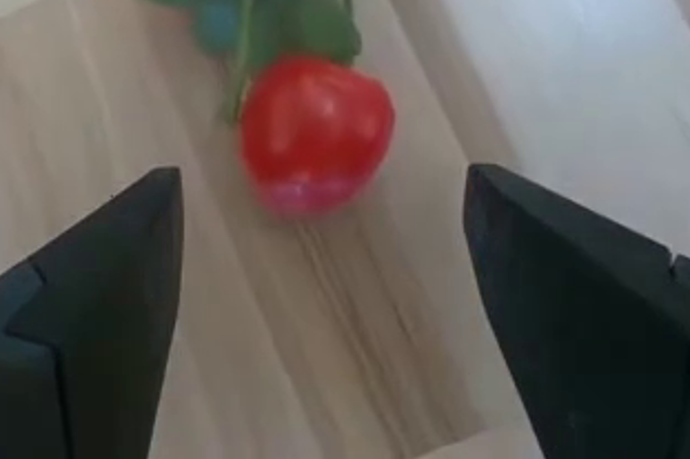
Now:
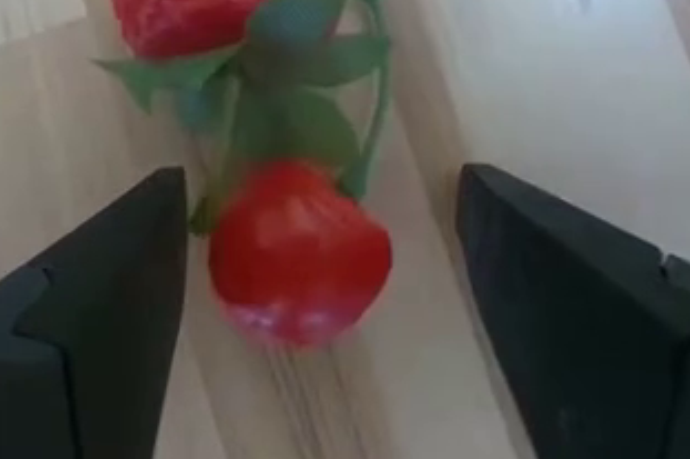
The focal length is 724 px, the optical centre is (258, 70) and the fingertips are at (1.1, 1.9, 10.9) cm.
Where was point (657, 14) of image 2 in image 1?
out of view
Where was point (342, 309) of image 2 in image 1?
[358, 168]
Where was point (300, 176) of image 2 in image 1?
[310, 61]
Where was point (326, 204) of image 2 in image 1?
[334, 76]
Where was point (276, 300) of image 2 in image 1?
[300, 170]
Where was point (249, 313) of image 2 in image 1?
[279, 186]
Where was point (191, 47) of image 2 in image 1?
out of view
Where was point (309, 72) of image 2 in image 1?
out of view
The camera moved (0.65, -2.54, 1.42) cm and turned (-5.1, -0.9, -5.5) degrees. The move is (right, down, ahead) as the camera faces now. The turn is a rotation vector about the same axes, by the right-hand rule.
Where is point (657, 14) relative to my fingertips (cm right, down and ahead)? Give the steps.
Match in image 1: out of view, so can't triangulate
Depth by eye ≈ 10.9 cm
Right of the camera = (x - centre x) × depth / focal length = (657 - 258) × 10.9 / 724 = 6.0 cm
Down from the camera = (y - centre y) × depth / focal length = (14 - 70) × 10.9 / 724 = -0.8 cm
From the fingertips = (right, down, depth) - fingertips = (6.0, -0.8, 10.9) - (1.1, 1.9, 10.9) = (4.9, -2.7, 0.0) cm
Is that point where the fingertips would close? no
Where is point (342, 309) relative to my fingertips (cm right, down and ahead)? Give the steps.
Match in image 1: (358, 168)
Lens distortion: small
Without the rotation = (358, 168) rotated by (5.1, 0.9, 5.5) degrees = (362, 113)
Shift in y = 113 - 309 = -196 px
Pixels from centre = 113 - 70 = 43 px
Depth = (focal length × move down - pixels from centre × move ahead) / shift = (724 × (-2.54) - 43 × 1.42) / (-196) = (-1838.96 - 61.06) / (-196) = -1900.02 / (-196) = 9.7 cm
Right of the camera = (x - centre x) × depth / focal length = (342 - 258) × 9.7 / 724 = 1.1 cm
Down from the camera = (y - centre y) × depth / focal length = (309 - 70) × 9.7 / 724 = 3.2 cm
From the fingertips = (right, down, depth) - fingertips = (1.1, 3.2, 9.7) - (1.1, 1.9, 10.9) = (0.0, 1.3, -1.2) cm
Is that point where the fingertips would close? yes
